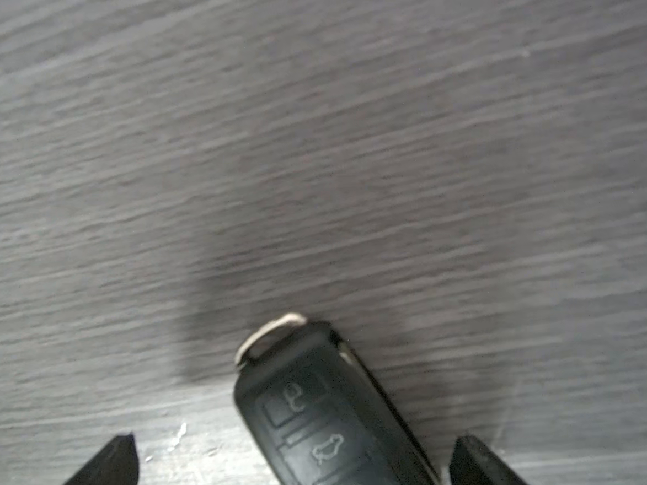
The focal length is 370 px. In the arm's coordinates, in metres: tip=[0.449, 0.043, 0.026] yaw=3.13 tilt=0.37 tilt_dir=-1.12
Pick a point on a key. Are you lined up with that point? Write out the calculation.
Key: pixel (330, 453)
Where the gripper would land: (308, 452)
Error right in the picture ≈ 0.006 m
Error up in the picture ≈ 0.003 m
Picture right, in the arm's axes = (cos(yaw), sin(yaw)) = (cos(3.13), sin(3.13)) = (-1.000, 0.012)
Picture up, in the arm's axes = (-sin(yaw), cos(yaw)) = (-0.012, -1.000)
Move = error right × picture right + error up × picture up = 0.006 × (-1.000, 0.012) + 0.003 × (-0.012, -1.000) = (-0.006, -0.003) m
New position = tip + move = (0.449, 0.043) + (-0.006, -0.003) = (0.443, 0.040) m
Distance to move = √((-0.006)² + (-0.003)²) = 0.007 m
Lined up (within 0.02 m)? 0.007 < 0.02, so yes
